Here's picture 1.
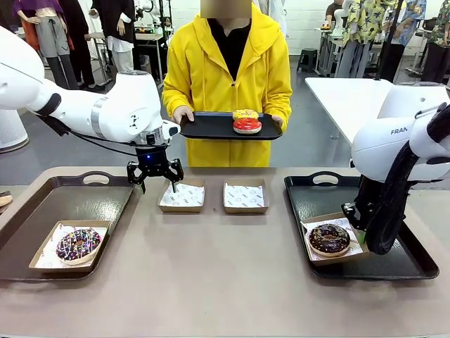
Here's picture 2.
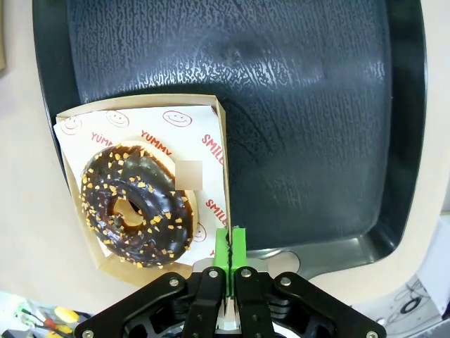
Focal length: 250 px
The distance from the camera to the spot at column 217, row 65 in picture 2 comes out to 16.6 cm.
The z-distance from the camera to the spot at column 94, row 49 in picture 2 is 15.9 cm.
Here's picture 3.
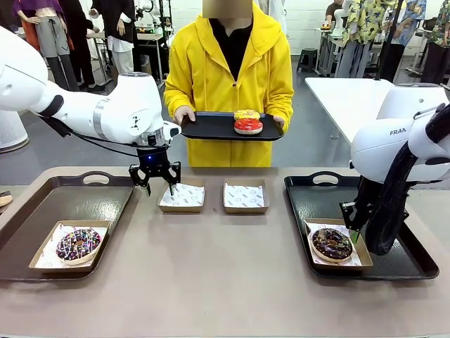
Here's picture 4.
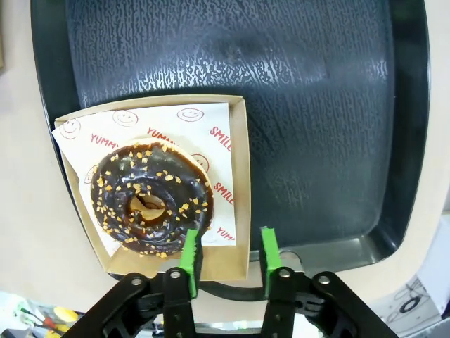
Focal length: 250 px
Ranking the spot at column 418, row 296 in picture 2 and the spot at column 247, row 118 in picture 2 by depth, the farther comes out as the spot at column 418, row 296 in picture 2.
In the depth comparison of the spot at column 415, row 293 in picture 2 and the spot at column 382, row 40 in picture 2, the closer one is the spot at column 382, row 40 in picture 2.
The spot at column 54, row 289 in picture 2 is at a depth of 29.0 cm.
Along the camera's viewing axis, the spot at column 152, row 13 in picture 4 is 14.7 cm out.
